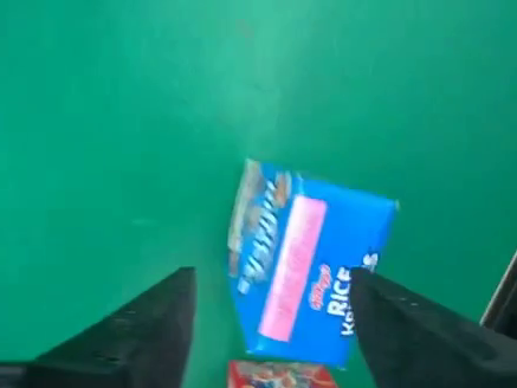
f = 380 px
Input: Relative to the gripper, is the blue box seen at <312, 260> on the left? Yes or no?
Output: No.
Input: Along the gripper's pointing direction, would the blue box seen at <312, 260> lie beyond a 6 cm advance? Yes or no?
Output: No.
